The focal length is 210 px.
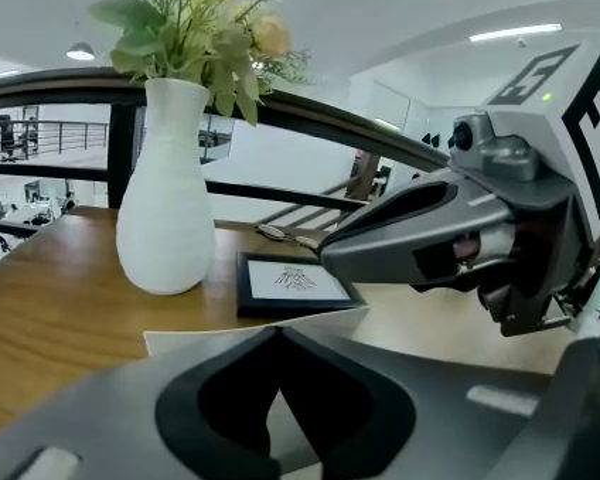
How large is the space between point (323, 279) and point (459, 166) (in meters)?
0.207

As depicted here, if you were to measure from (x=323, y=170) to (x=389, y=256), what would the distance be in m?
2.566

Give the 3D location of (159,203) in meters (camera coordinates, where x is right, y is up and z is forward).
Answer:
(-0.115, 0.030, 0.150)

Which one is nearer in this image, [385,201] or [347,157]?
[385,201]

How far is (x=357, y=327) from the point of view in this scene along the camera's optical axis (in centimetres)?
22.9

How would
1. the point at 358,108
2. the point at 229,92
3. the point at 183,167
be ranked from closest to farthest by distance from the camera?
the point at 183,167
the point at 229,92
the point at 358,108

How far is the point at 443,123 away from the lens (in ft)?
10.025

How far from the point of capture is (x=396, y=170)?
3.627 meters

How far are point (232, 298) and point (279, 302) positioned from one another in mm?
52

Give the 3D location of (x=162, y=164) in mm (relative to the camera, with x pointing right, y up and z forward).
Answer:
(-112, 61, 146)

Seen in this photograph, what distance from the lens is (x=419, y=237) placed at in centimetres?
9.4

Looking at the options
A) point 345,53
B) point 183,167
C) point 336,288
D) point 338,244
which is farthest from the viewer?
point 345,53

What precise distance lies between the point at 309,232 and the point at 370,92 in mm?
3316

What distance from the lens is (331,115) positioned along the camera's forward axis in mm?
457

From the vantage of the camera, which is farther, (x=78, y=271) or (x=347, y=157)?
(x=347, y=157)

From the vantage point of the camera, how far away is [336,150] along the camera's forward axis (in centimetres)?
249.4

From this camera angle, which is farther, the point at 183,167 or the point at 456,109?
the point at 456,109

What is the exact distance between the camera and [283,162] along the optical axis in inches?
97.56

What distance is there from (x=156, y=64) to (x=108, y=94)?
1.192 feet

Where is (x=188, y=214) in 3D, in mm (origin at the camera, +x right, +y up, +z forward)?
(-97, 22, 169)

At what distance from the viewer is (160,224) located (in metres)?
0.154

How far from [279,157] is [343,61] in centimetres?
160.0

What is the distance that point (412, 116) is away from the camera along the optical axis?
10.754 ft
